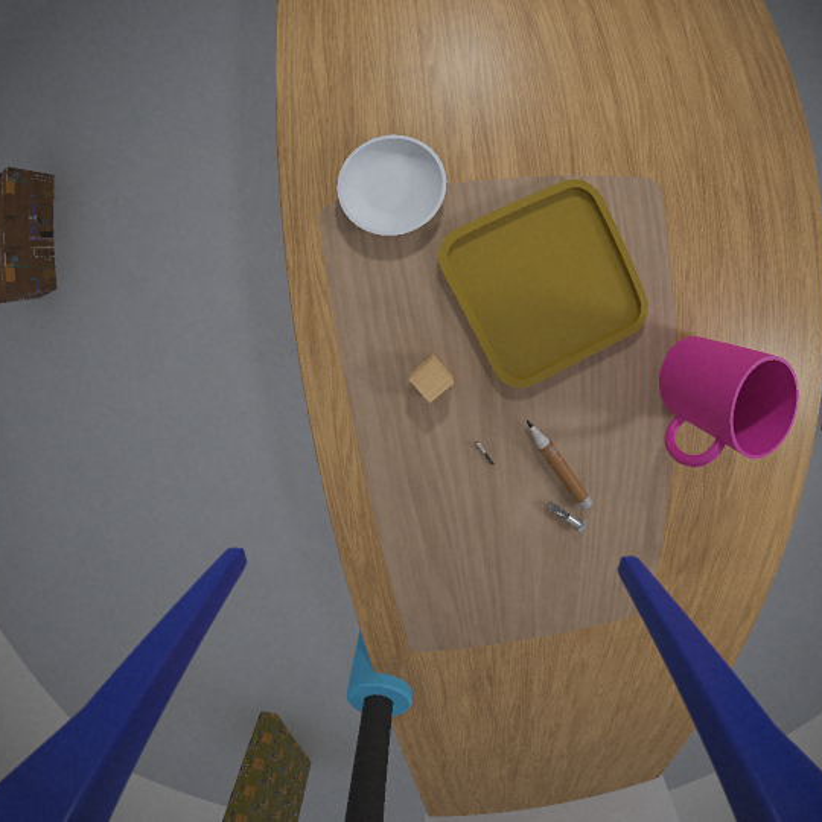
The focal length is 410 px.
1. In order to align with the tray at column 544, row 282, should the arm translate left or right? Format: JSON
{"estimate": "right"}
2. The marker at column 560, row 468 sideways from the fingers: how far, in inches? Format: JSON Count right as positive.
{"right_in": 4.5}
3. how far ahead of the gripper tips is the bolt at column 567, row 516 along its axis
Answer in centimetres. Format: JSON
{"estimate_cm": 25.0}
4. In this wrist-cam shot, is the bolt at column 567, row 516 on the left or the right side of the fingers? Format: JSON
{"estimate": "right"}
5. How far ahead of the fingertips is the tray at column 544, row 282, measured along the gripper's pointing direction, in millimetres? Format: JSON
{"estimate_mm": 260}
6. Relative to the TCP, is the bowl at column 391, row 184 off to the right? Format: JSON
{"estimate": false}
